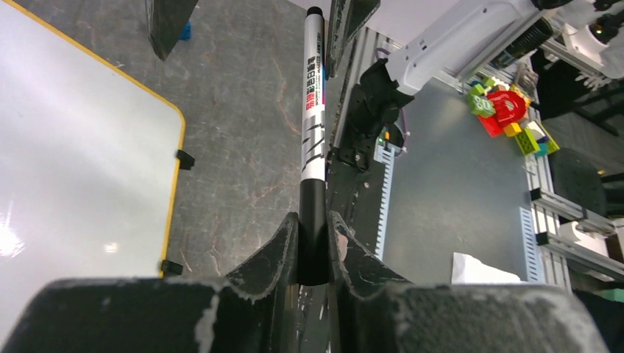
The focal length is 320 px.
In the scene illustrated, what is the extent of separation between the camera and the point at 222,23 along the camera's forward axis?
62.4 centimetres

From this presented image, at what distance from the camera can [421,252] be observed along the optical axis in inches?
22.50

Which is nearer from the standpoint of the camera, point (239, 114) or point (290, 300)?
point (290, 300)

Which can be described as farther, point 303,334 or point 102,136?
point 303,334

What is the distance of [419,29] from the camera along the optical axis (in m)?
0.78

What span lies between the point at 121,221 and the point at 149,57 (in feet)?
1.03

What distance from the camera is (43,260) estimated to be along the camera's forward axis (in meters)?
0.29

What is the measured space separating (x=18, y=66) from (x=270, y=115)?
340 mm

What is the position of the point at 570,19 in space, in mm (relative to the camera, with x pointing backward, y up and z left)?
(-1166, 584, -938)

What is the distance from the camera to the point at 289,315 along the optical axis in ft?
0.28

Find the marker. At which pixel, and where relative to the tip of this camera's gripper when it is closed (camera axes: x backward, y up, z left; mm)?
(313, 125), offset (8, 42, -1)

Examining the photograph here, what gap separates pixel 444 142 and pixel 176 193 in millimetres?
565

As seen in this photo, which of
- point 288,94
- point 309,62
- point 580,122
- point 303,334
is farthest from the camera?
point 580,122

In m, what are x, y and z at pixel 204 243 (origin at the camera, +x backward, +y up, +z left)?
(-0.446, -0.092, 0.158)

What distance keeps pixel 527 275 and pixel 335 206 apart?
1.441 ft

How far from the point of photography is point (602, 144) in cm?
262.9

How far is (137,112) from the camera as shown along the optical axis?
16.22 inches

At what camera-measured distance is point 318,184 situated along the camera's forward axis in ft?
0.43
